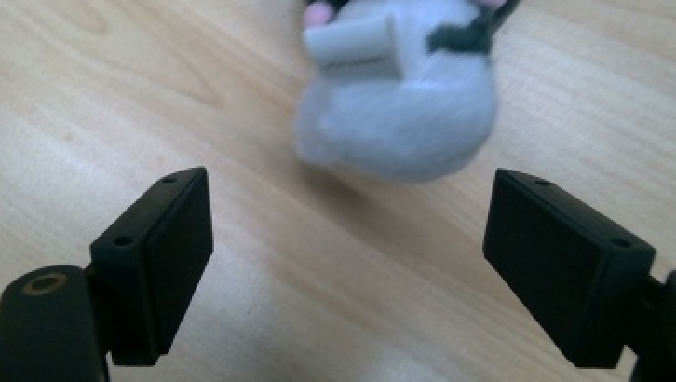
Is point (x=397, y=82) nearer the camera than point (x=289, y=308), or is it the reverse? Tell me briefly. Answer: Point (x=397, y=82) is in front.
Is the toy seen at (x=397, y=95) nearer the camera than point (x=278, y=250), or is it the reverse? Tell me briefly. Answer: The toy seen at (x=397, y=95) is in front.
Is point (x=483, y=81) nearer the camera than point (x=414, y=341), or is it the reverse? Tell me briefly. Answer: Point (x=483, y=81) is in front.
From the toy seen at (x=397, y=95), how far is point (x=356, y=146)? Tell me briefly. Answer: It comes to 1.6 centimeters.
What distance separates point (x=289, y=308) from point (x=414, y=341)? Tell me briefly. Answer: Best guess: 4.6 centimeters.
